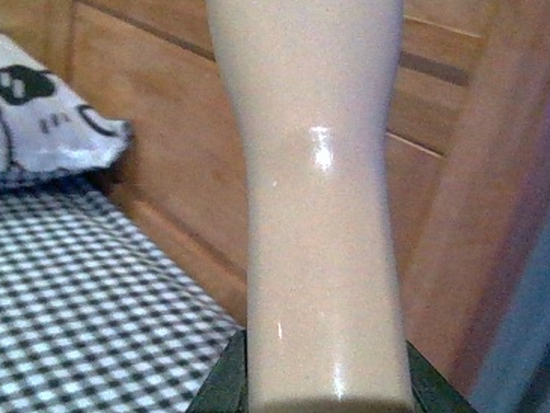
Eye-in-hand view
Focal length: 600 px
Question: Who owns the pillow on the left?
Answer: The photo can't show who owns the pillow.

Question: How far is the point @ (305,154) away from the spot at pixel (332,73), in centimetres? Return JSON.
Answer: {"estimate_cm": 1.6}

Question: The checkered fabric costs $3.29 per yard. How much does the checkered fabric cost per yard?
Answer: The checkered fabric costs $3.29 per yard.

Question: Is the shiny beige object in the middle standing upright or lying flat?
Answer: upright

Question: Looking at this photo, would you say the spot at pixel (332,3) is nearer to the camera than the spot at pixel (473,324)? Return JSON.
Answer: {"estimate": true}

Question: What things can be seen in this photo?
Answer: a shiny beige object, a checkered cloth, a patterned pillow, wooden panels

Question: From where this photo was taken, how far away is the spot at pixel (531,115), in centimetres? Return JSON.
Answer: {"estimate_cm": 40.7}

